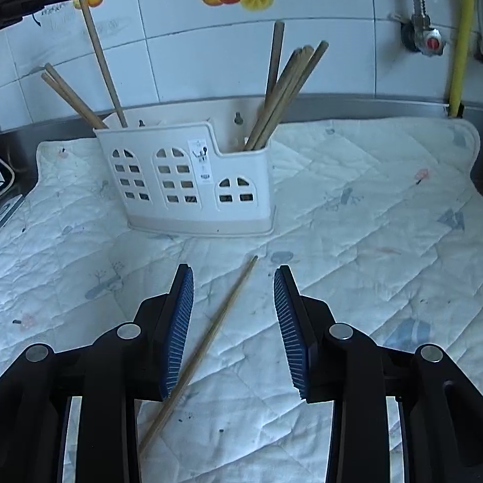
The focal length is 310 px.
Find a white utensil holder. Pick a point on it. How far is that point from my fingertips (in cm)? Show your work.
Where the fingertips would meet: at (232, 281), depth ~ 12.9 cm
White utensil holder: at (185, 177), depth ~ 32.8 cm
Ahead = object depth - fingertip depth = 32.8 - 12.9 = 19.9 cm
Right of the fingertips ~ -4.9 cm
Down from the fingertips ~ -5.6 cm
Total distance = sqrt(ahead**2 + right**2 + down**2) = sqrt(19.9**2 + (-4.9)**2 + (-5.6)**2) = 21.2 cm
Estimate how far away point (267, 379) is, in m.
0.21
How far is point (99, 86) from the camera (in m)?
0.49
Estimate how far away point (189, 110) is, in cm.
35.0
